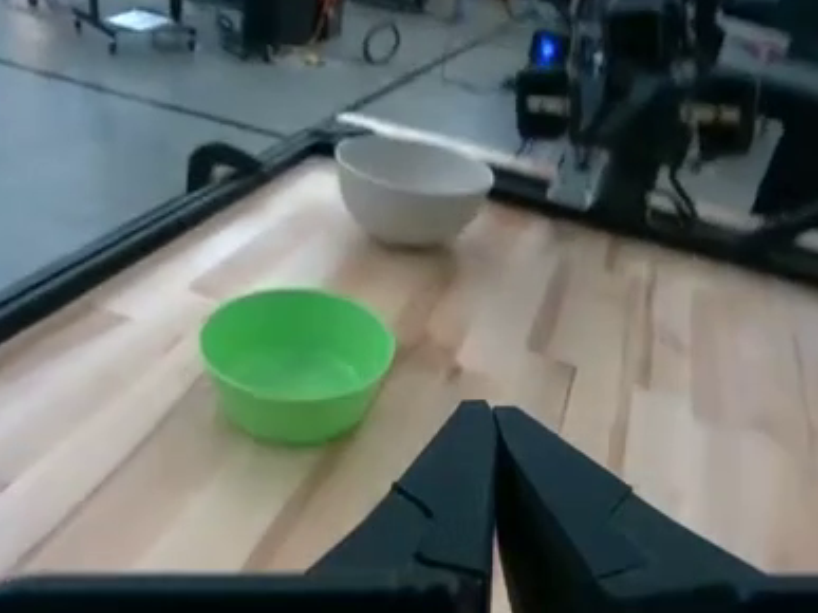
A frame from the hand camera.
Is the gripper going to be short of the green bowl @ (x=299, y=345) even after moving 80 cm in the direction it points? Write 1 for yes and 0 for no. 0
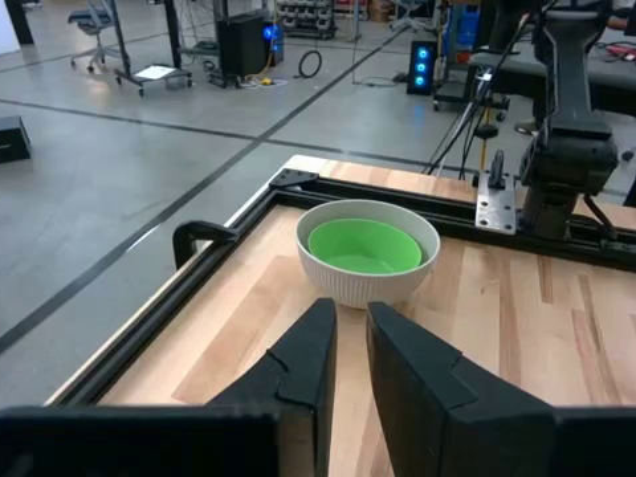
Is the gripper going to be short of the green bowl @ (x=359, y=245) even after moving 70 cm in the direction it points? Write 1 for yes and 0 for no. 0
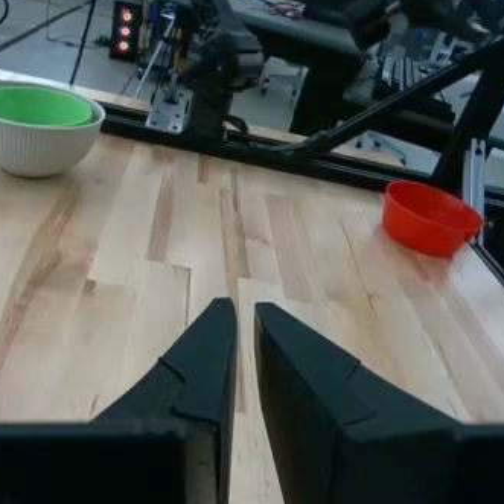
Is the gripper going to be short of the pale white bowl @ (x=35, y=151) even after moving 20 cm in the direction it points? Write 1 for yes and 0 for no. 1
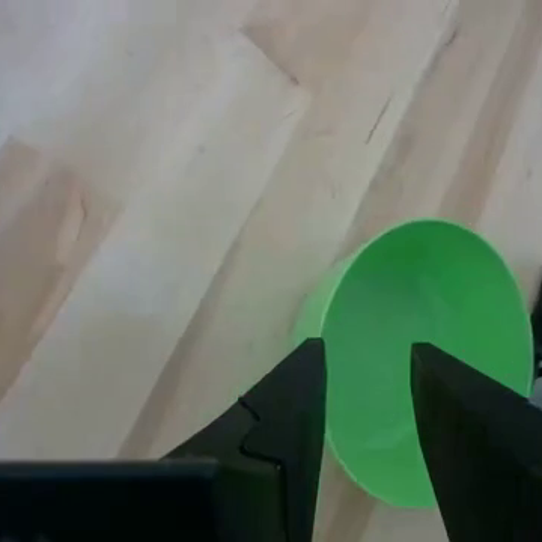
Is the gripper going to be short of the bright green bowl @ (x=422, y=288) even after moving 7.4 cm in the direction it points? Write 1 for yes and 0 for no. 1
